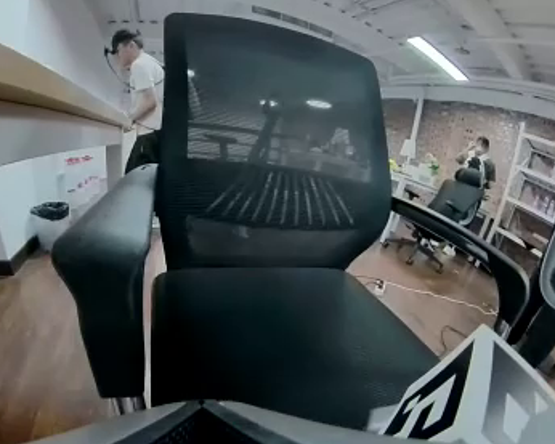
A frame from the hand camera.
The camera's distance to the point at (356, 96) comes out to 22 in.
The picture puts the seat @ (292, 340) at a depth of 14 in.
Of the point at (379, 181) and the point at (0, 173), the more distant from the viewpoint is the point at (0, 173).
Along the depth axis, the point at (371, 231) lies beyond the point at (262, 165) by 4 in.
